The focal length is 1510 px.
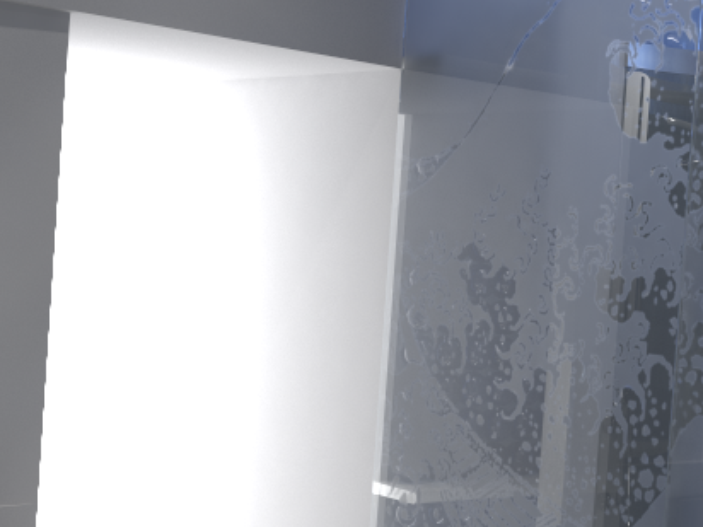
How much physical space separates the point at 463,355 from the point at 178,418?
1.39 m

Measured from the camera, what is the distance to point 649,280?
328 centimetres

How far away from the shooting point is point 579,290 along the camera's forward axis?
11.3 feet

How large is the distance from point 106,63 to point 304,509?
141 centimetres

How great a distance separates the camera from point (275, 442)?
441cm

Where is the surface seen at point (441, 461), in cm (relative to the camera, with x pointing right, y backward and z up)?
(23, -379, -50)

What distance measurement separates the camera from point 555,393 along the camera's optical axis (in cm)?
349

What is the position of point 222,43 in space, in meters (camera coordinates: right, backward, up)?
(-0.32, -3.78, 0.54)

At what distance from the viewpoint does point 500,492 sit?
3.62 meters

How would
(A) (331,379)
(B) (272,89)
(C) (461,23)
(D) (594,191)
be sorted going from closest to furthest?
(D) (594,191), (C) (461,23), (A) (331,379), (B) (272,89)

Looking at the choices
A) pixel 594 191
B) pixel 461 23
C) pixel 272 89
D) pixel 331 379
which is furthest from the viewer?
pixel 272 89

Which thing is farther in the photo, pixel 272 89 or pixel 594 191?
pixel 272 89

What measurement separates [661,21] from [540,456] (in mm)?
1039

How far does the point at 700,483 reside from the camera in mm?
3106

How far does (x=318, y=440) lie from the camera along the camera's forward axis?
4243mm

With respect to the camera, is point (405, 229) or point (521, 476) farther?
point (405, 229)

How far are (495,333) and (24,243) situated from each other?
1118mm

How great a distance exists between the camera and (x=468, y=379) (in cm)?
373

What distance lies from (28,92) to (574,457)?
1.47m

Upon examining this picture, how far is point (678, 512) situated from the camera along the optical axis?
124 inches

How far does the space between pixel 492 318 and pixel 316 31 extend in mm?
852

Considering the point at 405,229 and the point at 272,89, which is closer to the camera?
the point at 405,229

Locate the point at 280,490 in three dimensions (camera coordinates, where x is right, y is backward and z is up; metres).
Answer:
(-0.20, -4.37, -0.65)
